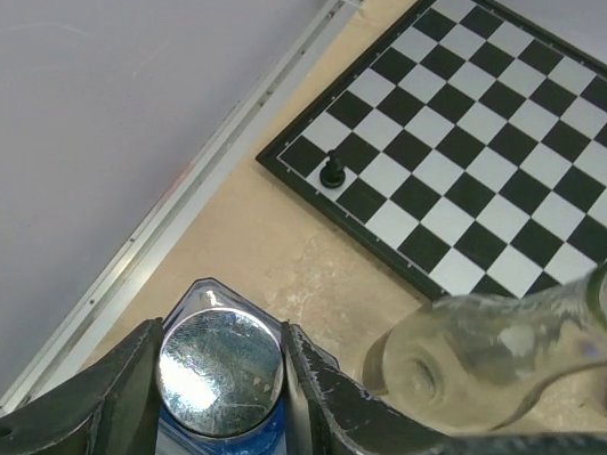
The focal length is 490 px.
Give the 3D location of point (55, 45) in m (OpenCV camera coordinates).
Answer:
(-0.157, -0.116, 0.298)

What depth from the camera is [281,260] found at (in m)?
0.459

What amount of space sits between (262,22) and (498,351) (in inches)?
17.03

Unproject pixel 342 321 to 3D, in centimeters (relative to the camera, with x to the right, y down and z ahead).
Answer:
(3.4, 8.4, 44.1)

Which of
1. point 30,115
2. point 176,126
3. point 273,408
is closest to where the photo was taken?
point 273,408

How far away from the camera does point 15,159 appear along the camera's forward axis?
31.3 centimetres

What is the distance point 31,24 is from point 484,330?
0.295m

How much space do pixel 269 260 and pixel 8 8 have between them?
284 mm

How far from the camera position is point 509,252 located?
45.2 cm

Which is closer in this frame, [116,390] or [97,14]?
[116,390]

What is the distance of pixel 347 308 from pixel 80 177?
0.257 metres

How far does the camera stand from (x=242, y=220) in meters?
0.473

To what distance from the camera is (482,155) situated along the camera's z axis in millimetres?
489

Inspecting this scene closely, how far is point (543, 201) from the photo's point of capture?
47.3cm

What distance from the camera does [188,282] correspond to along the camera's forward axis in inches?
17.59

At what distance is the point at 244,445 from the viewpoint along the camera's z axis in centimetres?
14.2

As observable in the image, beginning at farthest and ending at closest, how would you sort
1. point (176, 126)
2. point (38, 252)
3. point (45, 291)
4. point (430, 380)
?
point (176, 126) → point (45, 291) → point (38, 252) → point (430, 380)

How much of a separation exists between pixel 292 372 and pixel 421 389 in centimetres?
19.4

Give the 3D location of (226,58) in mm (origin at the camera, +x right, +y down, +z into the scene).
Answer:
(-79, -171, 499)

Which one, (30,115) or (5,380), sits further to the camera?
(5,380)

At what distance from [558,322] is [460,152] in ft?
1.089

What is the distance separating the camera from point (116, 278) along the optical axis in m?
0.462

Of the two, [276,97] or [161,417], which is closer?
[161,417]
